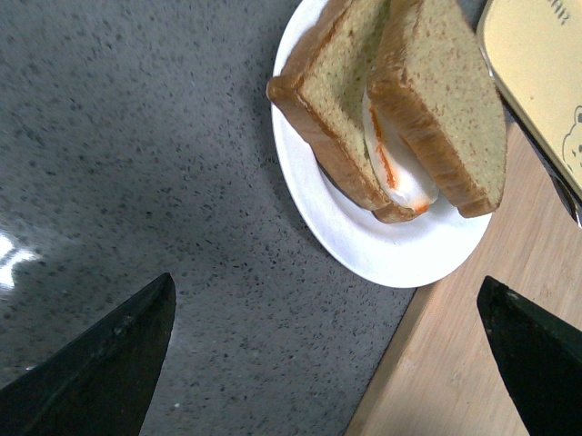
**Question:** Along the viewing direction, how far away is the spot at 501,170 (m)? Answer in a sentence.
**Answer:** The distance between the lens and the spot at 501,170 is 0.242 m.

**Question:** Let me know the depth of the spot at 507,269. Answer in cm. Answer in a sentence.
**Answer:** In camera coordinates, the spot at 507,269 has a depth of 31.2 cm.

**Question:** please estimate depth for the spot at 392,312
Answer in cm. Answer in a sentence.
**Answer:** The camera is separated from the spot at 392,312 by 26.2 cm.

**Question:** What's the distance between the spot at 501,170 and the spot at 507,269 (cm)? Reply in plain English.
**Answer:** Straight-line distance, the spot at 501,170 to the spot at 507,269: 11.3 cm.

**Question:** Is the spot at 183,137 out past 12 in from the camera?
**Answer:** No

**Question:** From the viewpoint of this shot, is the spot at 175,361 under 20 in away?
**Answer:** Yes

